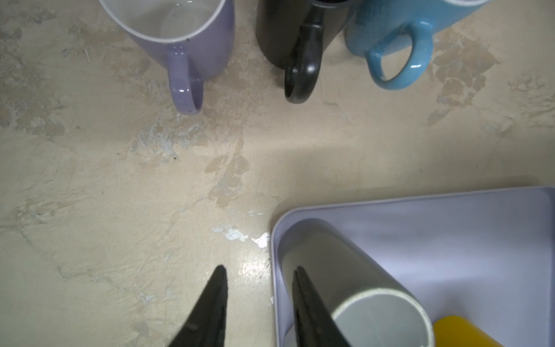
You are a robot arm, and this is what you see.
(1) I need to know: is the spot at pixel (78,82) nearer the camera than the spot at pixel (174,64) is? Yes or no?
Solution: No.
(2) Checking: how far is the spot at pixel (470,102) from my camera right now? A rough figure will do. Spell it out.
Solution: Two hundred thirty-nine millimetres.
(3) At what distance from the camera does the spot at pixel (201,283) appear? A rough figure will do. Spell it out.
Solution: Two hundred nineteen millimetres.
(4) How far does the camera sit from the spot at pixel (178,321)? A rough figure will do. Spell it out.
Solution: Two hundred nineteen millimetres.
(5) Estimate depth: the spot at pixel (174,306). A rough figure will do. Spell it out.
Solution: Two hundred eighteen millimetres.
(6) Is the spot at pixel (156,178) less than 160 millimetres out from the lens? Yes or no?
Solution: No.
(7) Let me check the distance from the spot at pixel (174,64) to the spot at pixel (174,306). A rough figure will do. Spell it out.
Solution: Two hundred thirty-one millimetres.
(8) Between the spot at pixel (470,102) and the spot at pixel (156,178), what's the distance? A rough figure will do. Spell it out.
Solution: Three hundred eighty-one millimetres.
